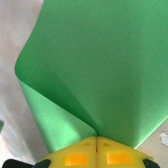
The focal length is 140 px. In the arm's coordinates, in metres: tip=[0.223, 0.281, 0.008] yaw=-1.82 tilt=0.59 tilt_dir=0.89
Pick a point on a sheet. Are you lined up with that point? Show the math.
Sheet: pixel (124, 66)
Going straight down, the gripper lands at: (96, 144)
Error right in the image ≈ 0.017 m
Error up in the image ≈ 0.051 m
Image right, in the arm's axes = (cos(yaw), sin(yaw)) = (cos(-1.82), sin(-1.82)) = (-0.247, -0.969)
Image up, in the arm's axes = (-sin(yaw), cos(yaw)) = (0.969, -0.247)
Move = error right * image right + error up * image up = 0.017 * (-0.247, -0.969) + 0.051 * (0.969, -0.247) = (0.045, -0.029) m
New position = tip + move = (0.223, 0.281) + (0.045, -0.029) = (0.268, 0.252) m
Distance to move = sqrt(0.045^2 + (-0.029)^2) = 0.054 m
Lined up (within 0.02 m)? 0.054 >= 0.02, so no
